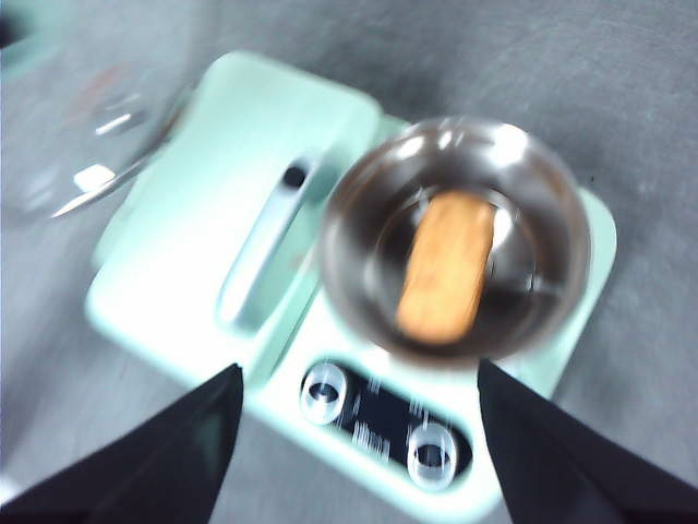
1. How far must I push the gripper forward so the fingertips line up with the potato located at (446, 265) in centimeters?
15.4
2. For this frame, decide whether the end effector is aligned with the potato located at (446, 265) to within 3 cm. Return a boolean.
false
